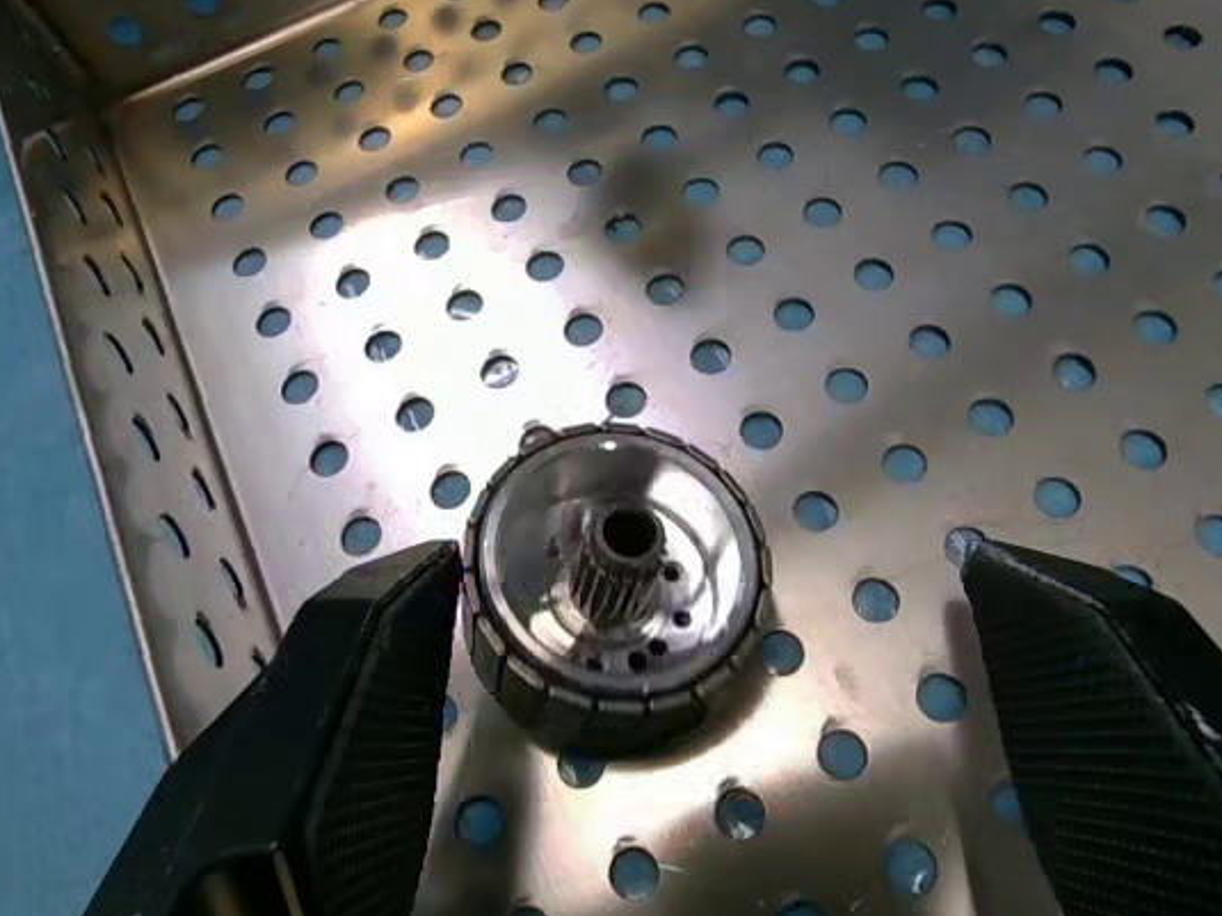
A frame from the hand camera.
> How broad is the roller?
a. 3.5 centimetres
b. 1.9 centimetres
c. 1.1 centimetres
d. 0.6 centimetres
a
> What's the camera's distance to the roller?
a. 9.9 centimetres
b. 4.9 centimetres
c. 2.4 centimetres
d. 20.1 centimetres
a
